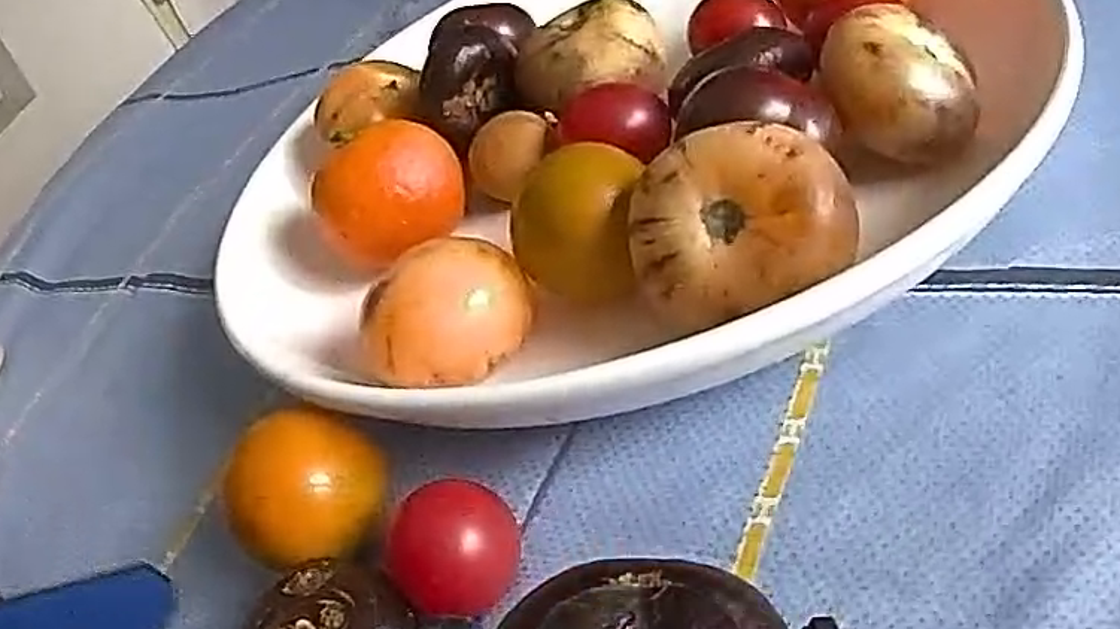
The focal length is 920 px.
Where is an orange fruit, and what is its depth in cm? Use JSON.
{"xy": [385, 191], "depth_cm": 24.2}
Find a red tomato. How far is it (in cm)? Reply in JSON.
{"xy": [452, 549], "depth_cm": 17.3}
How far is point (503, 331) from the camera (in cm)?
20.4
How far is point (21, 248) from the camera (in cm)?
44.5
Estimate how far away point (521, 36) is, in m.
0.286
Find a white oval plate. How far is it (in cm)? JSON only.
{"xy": [285, 292], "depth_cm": 25.4}
